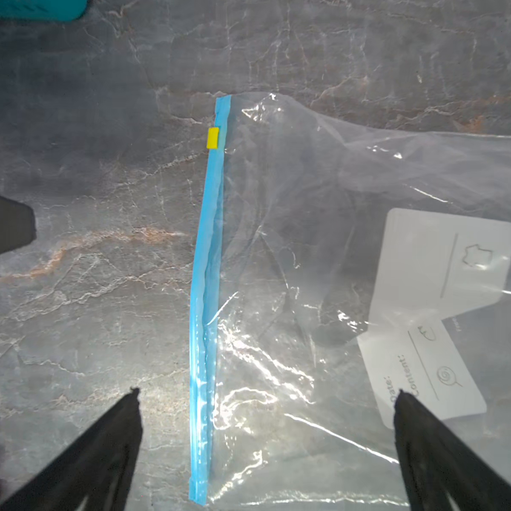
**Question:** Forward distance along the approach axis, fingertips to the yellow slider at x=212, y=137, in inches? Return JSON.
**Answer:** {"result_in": 6}

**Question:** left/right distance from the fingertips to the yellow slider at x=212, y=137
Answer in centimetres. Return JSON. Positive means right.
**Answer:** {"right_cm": -4}

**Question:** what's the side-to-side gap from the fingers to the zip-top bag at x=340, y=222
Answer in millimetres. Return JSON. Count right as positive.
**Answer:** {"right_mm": 55}

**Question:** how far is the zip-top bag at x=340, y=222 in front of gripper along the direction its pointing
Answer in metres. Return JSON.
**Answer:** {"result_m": 0.13}

